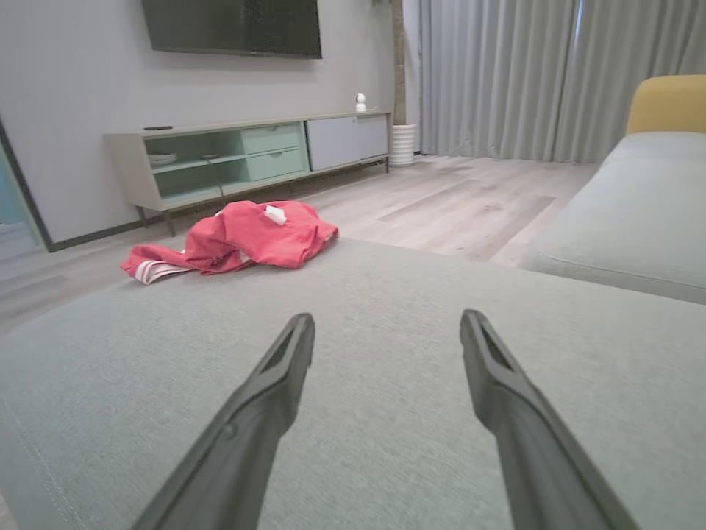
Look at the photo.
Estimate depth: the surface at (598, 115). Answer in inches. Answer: 117.6 in
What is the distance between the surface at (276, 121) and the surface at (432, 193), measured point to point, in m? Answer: 1.062 m
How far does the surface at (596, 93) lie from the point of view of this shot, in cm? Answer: 295.4 cm
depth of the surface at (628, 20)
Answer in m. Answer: 2.666 m
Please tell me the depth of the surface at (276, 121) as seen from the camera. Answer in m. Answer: 2.244 m
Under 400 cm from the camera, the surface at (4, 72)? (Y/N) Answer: Y
